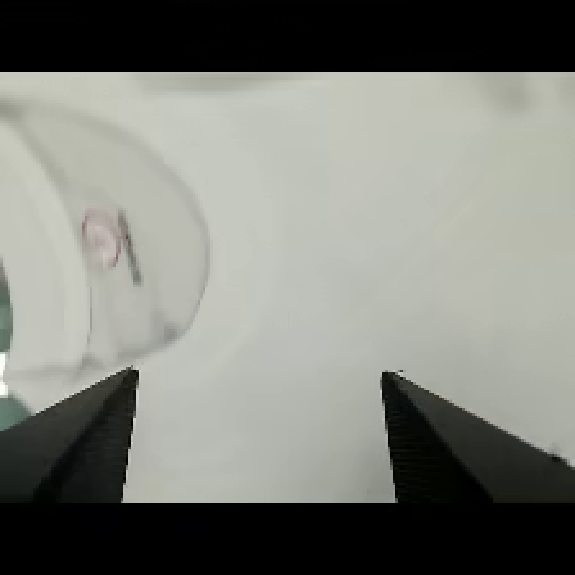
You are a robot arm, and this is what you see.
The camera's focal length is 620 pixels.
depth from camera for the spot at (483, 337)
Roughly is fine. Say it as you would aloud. thirteen inches
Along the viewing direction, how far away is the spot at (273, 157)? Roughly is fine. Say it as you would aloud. ten inches
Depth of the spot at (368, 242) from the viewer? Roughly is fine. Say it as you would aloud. eleven inches
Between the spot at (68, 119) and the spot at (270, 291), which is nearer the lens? the spot at (68, 119)
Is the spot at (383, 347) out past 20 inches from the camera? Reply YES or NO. NO
